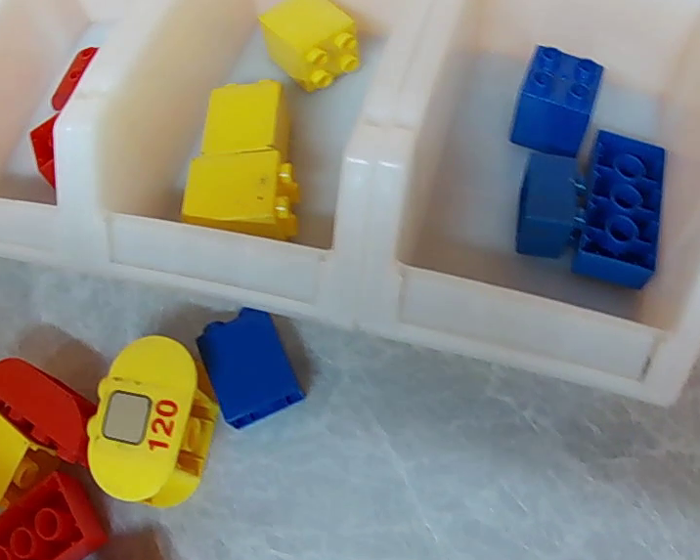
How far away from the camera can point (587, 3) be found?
0.864 feet

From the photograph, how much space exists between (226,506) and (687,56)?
27.8 centimetres

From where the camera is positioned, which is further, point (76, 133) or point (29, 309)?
point (29, 309)

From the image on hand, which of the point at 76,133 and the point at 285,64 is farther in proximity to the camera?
the point at 285,64

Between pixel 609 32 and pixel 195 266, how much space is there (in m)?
0.21

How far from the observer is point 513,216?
27.7 centimetres

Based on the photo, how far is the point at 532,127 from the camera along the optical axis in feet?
0.90

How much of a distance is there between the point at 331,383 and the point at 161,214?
0.12 m

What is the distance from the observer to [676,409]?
23.9 cm

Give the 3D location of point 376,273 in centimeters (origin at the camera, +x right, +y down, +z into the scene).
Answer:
(0.9, -0.2, 22.4)

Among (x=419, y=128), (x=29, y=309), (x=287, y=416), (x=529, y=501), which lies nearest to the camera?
(x=419, y=128)

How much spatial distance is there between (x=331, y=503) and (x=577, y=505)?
0.10m

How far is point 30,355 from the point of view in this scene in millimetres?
285

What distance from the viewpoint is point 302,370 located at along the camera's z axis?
0.26 metres

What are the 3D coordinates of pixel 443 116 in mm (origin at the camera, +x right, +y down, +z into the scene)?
(36, -66, 258)

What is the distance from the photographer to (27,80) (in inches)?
13.11

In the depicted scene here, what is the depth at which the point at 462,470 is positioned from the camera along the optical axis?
0.24 metres

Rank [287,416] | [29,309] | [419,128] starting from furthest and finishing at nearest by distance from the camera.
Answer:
[29,309]
[287,416]
[419,128]

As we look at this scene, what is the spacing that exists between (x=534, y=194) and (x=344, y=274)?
80mm

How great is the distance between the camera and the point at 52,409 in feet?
0.78

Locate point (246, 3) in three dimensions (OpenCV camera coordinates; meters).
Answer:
(-0.056, -0.148, 0.320)

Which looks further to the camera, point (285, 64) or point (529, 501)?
point (285, 64)
